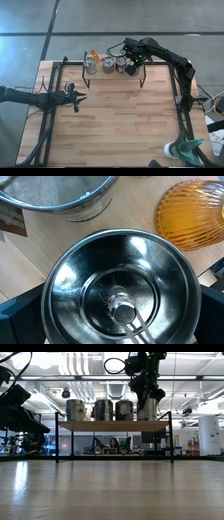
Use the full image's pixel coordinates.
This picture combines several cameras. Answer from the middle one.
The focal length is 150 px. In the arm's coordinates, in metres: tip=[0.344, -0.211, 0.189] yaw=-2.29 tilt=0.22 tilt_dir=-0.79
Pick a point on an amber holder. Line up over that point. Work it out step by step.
Amber holder: pixel (198, 210)
Spot straight below the gripper: (120, 285)
Offset right in the picture ≈ 0.060 m
Offset up in the picture ≈ 0.055 m
Picture right, in the arm's axes = (cos(yaw), sin(yaw)) = (cos(-2.29), sin(-2.29)) = (-0.659, -0.752)
Picture up, in the arm's axes = (-sin(yaw), cos(yaw)) = (0.752, -0.659)
Move = offset right × picture right + offset up × picture up = 0.060 × (-0.659, -0.752) + 0.055 × (0.752, -0.659) = (0.002, -0.081) m
Goal = tip + move = (0.344, -0.211) + (0.002, -0.081) = (0.346, -0.292) m
Length of the move = √(0.002² + (-0.081)²) = 0.081 m
Already lined up (within 0.02 m)? 0.081 ≥ 0.02, so no
